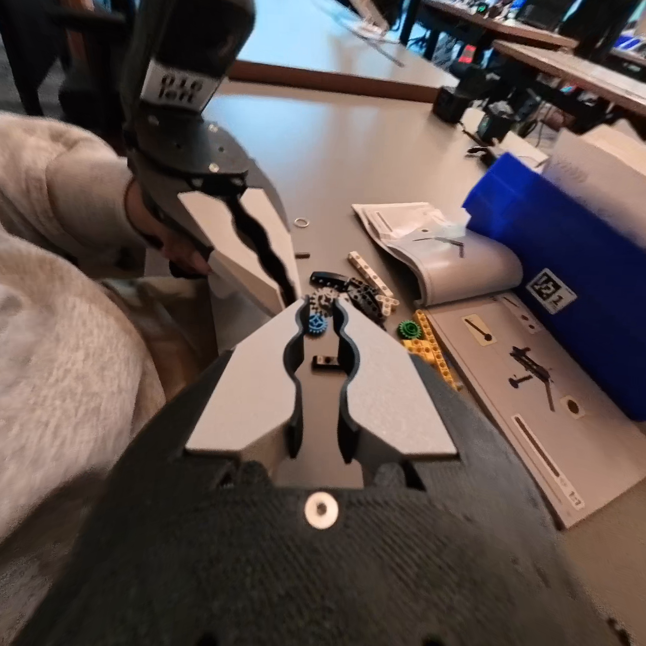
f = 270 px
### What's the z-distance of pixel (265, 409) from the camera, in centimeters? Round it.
7

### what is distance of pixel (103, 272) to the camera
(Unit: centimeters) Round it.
93

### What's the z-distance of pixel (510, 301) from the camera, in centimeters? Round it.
30

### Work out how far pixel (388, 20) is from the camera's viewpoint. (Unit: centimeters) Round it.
347

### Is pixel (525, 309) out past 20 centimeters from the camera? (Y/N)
Y

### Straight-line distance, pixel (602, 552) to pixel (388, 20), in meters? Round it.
5.24

